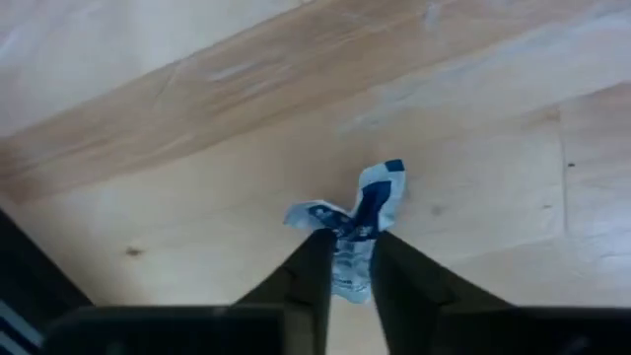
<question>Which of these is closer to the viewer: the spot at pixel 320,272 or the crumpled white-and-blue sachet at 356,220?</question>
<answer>the spot at pixel 320,272</answer>
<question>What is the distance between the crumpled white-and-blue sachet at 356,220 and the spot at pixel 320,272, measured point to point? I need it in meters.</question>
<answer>0.028 meters</answer>
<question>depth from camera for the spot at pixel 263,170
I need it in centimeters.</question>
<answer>9.5 centimeters</answer>
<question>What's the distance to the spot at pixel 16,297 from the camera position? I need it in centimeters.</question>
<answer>10.7 centimeters</answer>
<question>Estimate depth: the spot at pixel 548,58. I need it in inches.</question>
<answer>3.0 inches</answer>
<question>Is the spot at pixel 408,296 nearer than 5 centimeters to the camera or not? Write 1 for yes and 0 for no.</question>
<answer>0</answer>
